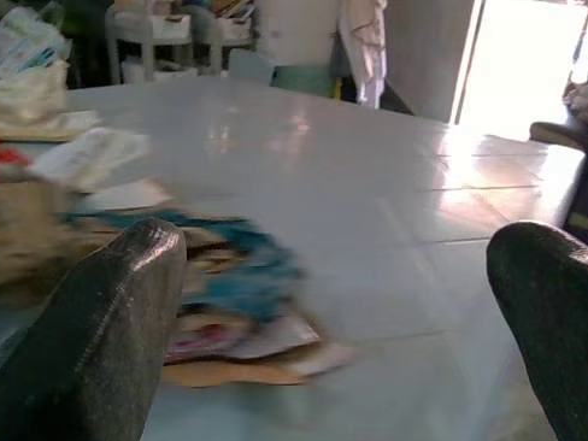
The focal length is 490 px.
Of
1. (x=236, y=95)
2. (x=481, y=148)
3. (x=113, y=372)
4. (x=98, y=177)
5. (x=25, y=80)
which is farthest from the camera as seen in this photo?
(x=236, y=95)

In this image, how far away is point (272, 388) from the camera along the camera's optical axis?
0.244 metres

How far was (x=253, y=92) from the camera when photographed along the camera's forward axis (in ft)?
3.133

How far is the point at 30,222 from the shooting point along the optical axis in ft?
1.022

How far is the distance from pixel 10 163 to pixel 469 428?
1.310 ft

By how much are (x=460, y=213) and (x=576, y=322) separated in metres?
0.424

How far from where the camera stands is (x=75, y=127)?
1.893 feet

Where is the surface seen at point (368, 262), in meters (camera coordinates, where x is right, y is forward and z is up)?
(0.056, 0.372, -0.031)

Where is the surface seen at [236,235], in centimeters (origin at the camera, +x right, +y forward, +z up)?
(-3.7, 32.1, -1.0)

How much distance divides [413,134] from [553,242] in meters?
0.703

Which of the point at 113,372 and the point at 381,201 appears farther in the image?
the point at 381,201

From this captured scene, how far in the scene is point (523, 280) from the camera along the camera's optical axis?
9.0 centimetres

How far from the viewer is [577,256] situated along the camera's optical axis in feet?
0.268

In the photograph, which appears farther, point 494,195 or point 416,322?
point 494,195

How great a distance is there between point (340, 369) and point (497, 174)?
43.3 centimetres

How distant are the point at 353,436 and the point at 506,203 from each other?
374 millimetres

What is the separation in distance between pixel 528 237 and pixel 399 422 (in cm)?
16.8

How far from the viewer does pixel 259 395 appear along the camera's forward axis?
0.239m

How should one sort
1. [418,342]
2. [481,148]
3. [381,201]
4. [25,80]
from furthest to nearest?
[481,148] > [25,80] > [381,201] > [418,342]

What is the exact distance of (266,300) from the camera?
0.876ft

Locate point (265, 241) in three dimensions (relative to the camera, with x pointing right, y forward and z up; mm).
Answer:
(-19, 327, -14)

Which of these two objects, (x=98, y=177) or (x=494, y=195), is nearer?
(x=98, y=177)

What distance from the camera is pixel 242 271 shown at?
0.286 m
